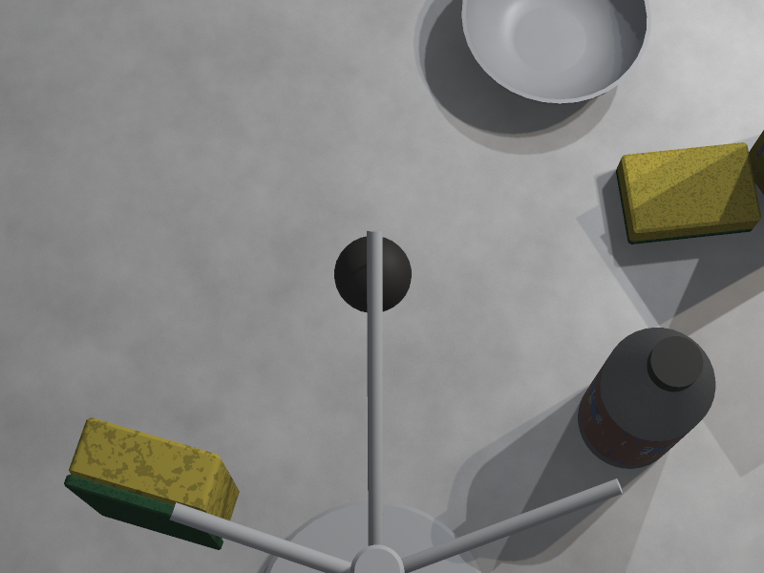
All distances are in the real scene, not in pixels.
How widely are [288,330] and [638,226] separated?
0.251 meters

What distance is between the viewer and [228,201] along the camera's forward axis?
3.462ft

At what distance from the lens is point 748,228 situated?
104.4 cm

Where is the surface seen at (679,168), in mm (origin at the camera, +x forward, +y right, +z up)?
(1036, 207, 82)

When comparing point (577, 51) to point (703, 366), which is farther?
point (577, 51)

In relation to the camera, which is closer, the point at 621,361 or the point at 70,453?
the point at 621,361

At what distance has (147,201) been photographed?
1.054 meters

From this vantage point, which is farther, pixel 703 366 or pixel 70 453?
pixel 70 453

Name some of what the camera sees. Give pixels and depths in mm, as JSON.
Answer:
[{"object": "bowl", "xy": [557, 45], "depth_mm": 1088}, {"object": "bottle", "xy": [646, 397], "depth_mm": 876}]

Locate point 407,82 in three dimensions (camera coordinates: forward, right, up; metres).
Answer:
(1.083, 0.018, 0.148)

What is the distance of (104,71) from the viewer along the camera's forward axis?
42.62 inches

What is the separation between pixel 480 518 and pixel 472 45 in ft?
1.074

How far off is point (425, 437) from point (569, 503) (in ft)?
1.108

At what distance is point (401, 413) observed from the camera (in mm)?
1013

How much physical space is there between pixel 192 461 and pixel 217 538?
3.19 inches

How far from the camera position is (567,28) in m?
1.092

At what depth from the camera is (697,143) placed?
3.516ft

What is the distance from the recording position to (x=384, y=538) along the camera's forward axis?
975 millimetres
